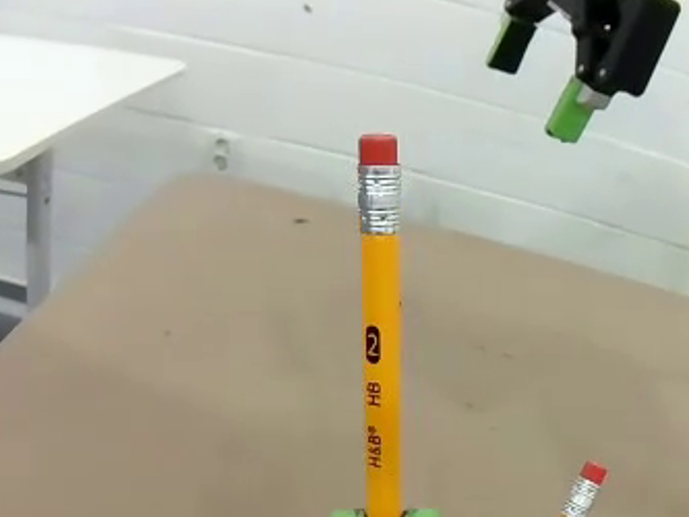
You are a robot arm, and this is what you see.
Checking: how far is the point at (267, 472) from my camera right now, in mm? 388 mm.
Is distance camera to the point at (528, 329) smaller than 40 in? Yes.
